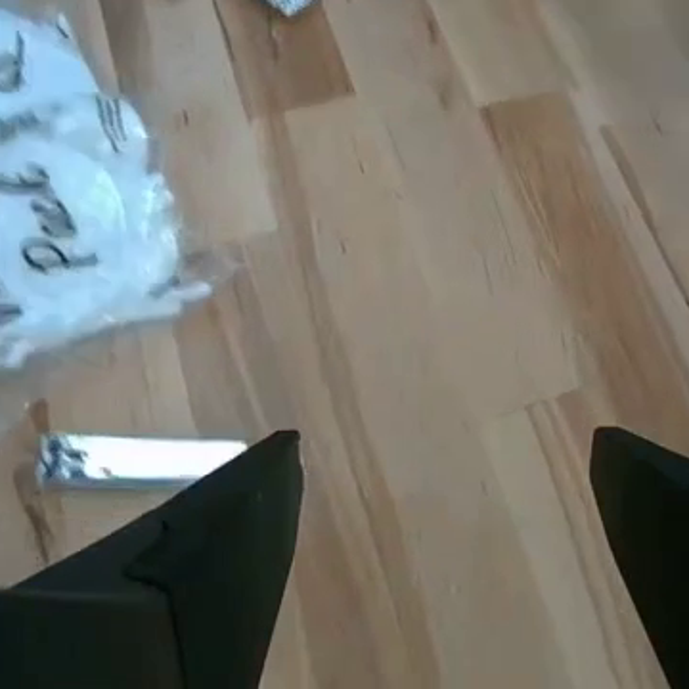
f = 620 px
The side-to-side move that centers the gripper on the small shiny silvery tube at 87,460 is ten centimetres left.
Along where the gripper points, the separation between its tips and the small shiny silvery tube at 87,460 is six centimetres.
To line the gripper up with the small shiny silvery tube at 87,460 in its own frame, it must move four centimetres down.
